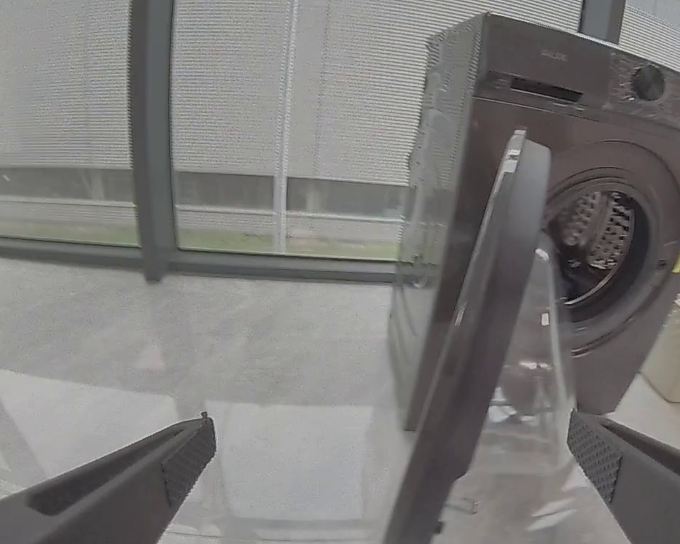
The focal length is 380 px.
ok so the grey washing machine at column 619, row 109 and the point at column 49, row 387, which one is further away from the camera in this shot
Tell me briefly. The point at column 49, row 387 lies farther out.
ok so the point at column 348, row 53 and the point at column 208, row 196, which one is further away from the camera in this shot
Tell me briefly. The point at column 208, row 196 lies farther out.
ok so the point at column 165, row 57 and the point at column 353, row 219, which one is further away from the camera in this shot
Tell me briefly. The point at column 353, row 219 lies farther out.
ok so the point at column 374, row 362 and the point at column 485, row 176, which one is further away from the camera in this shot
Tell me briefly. The point at column 374, row 362 lies farther out.
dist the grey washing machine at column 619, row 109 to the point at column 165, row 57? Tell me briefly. approx 124.2 centimeters
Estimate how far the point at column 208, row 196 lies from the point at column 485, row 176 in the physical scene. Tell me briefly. Estimated: 106.1 centimeters.
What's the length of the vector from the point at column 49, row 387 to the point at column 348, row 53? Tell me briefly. About 127.0 centimeters, straight-line.
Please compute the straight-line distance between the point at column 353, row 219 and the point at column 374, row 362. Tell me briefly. ~55.6 centimeters
